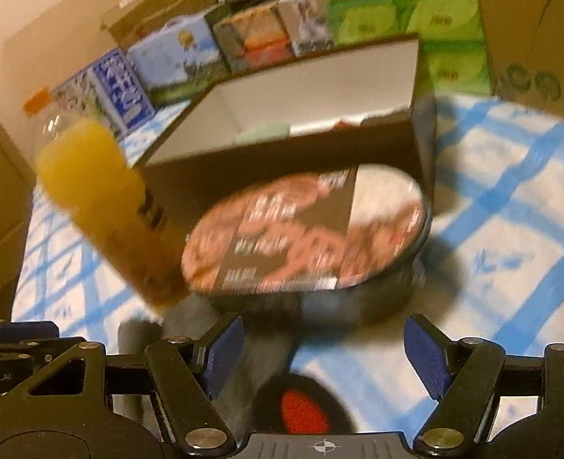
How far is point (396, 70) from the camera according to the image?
51.6 cm

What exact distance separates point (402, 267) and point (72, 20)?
1779 millimetres

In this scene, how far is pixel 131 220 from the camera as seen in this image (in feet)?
1.21

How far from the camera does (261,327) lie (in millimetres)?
339

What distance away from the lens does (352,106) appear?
583mm

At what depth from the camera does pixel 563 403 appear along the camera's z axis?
5.6 centimetres

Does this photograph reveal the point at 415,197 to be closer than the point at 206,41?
Yes

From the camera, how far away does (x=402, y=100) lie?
21.54 inches

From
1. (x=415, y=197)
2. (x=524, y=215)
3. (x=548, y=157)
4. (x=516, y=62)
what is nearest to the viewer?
(x=415, y=197)

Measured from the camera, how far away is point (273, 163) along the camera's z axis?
0.39 m

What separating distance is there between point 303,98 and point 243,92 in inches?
4.02

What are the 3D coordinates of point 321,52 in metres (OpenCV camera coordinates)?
(0.052, -0.253, 0.539)

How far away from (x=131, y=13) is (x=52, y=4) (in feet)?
1.46

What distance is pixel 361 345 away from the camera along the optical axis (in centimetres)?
31.4

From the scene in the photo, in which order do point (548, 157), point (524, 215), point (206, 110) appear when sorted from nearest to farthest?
point (524, 215) < point (548, 157) < point (206, 110)

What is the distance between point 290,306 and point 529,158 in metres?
0.31

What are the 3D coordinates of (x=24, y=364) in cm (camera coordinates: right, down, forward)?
(-15.2, 7.7, 19.0)

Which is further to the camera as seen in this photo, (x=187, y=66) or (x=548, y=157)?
(x=187, y=66)

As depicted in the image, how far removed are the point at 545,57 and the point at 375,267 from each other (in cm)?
35.6

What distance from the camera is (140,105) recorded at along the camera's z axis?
39.80 inches

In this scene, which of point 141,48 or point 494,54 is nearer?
point 494,54

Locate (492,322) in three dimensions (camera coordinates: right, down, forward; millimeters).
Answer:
(161, 73, 276)

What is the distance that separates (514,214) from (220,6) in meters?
0.85
